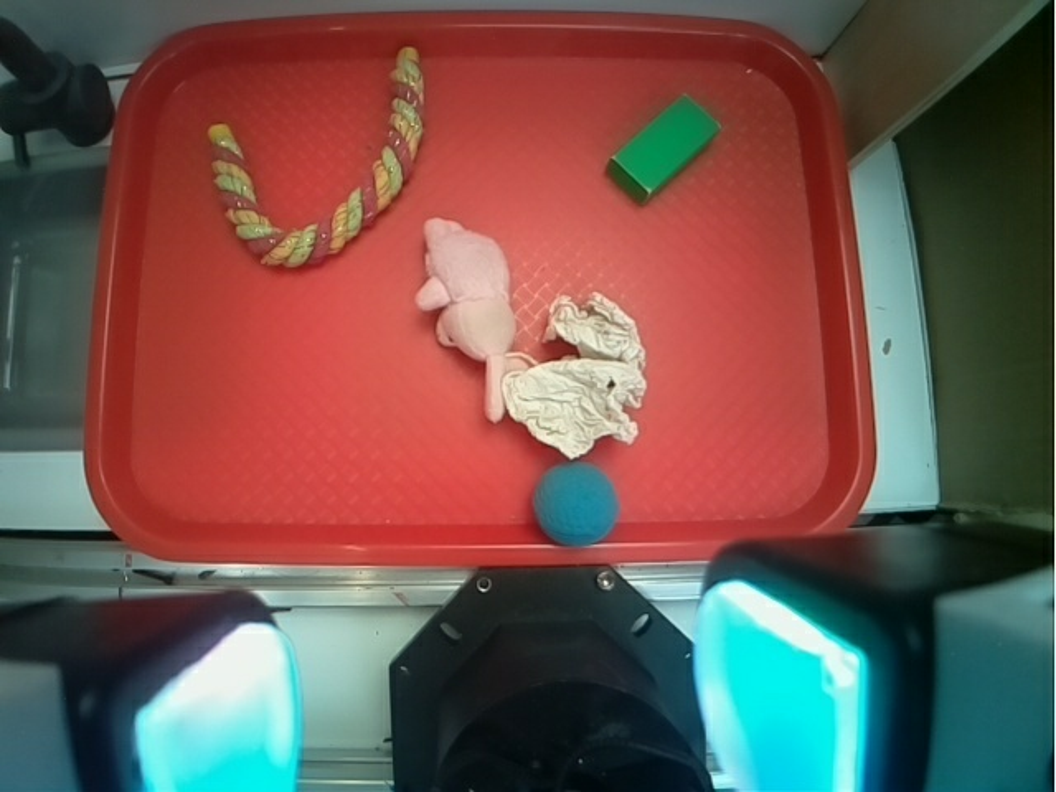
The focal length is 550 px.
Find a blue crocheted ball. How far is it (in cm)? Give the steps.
Pixel: (575, 504)
Edges: (568, 464), (584, 545)
Span in the image = sqrt((584 - 568)**2 + (545 - 464)**2) = 83 px
True span ~ 3.9 cm
Distance = focal length * true span / span in the image = 550 * 3.9 / 83 = 25.8 cm
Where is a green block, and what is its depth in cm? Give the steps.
Pixel: (662, 146)
Edges: (645, 128), (682, 169)
Span in the image = sqrt((682 - 645)**2 + (169 - 128)**2) = 55 px
True span ~ 3.2 cm
Distance = focal length * true span / span in the image = 550 * 3.2 / 55 = 32.0 cm
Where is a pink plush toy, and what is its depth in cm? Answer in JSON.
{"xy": [471, 297], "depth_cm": 27.3}
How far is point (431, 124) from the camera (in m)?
0.307
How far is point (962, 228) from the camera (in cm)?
27.9
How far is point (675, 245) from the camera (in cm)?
30.3
